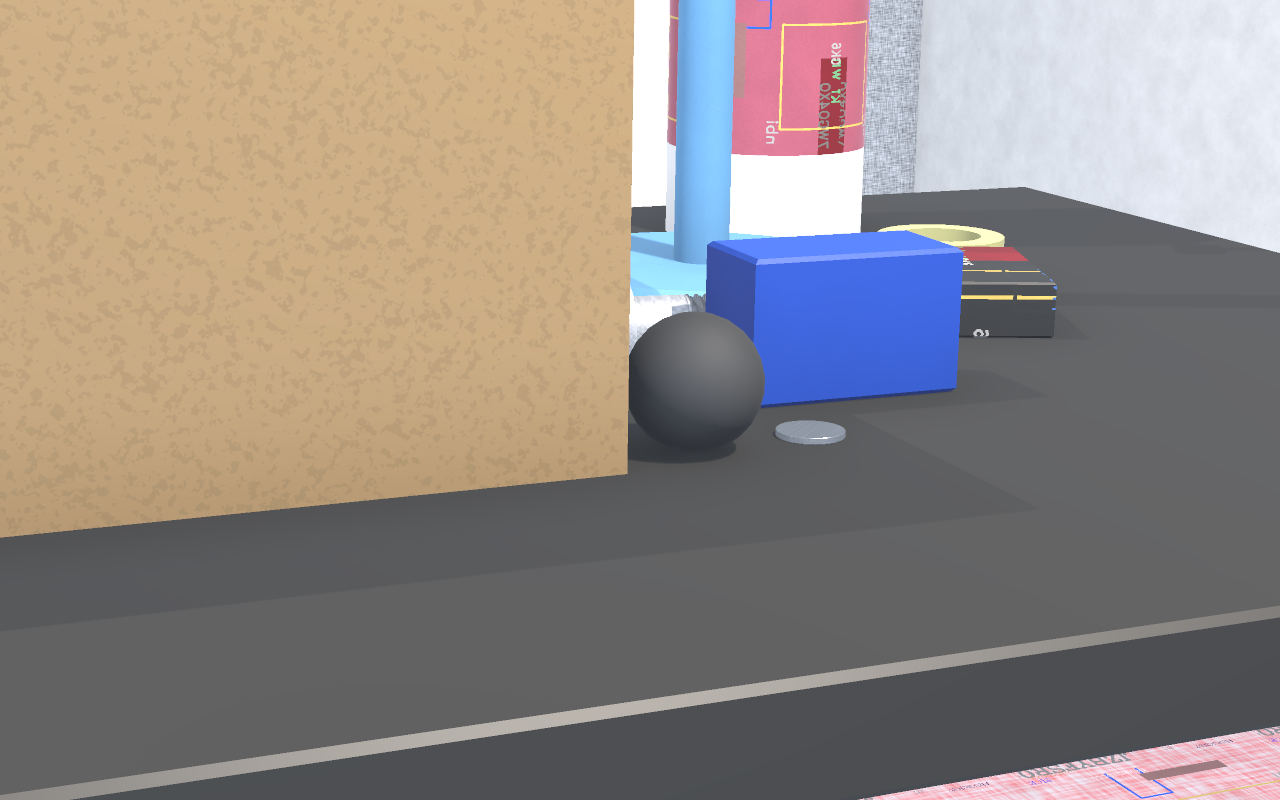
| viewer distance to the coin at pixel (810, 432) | 63 centimeters |
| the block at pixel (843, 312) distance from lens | 67 centimeters |
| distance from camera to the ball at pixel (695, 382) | 59 centimeters |
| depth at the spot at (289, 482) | 55 centimeters |
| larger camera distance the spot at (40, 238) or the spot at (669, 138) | the spot at (669, 138) |
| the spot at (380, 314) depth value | 55 centimeters |
